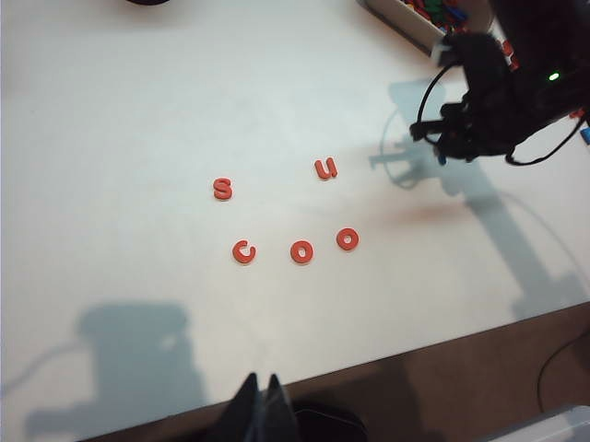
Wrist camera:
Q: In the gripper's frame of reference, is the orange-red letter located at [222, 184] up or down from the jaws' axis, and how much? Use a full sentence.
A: In the tool frame, the vertical correction needed to align with the orange-red letter located at [222, 184] is 10.6 centimeters down.
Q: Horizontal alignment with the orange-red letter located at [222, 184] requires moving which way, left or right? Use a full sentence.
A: To reach the orange-red letter located at [222, 184], the hand has to go left.
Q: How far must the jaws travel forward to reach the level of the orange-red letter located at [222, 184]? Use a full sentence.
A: The gripper's remaining advance to be level with the orange-red letter located at [222, 184] is 35.5 centimeters.
